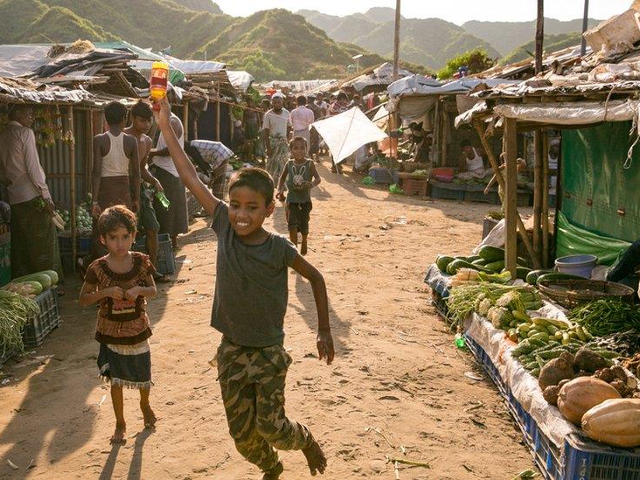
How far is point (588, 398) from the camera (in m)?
3.89
